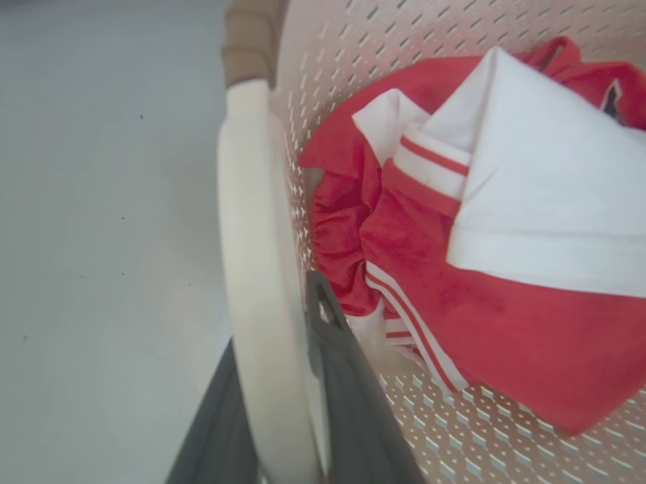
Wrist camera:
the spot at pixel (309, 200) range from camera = 17.9 cm.
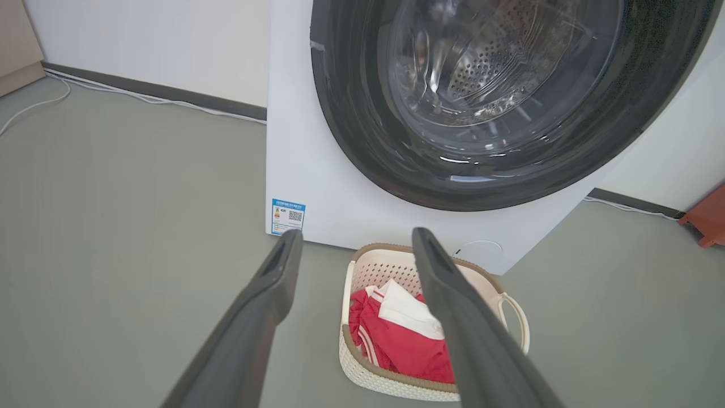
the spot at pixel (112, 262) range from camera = 54.1 cm.
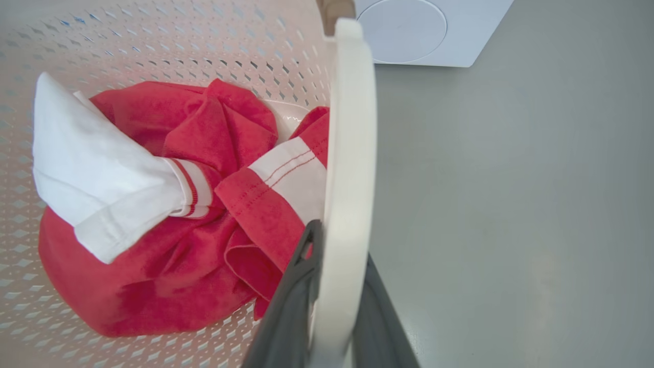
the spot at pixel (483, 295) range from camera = 20.7 cm.
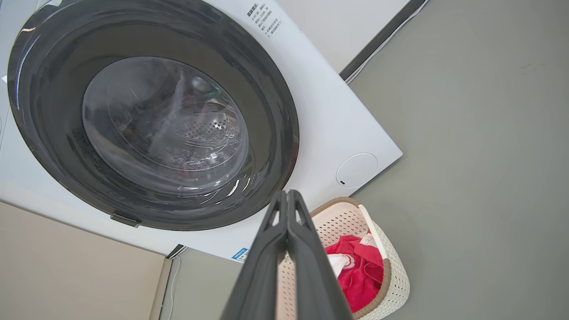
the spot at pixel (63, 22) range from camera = 27.5 cm.
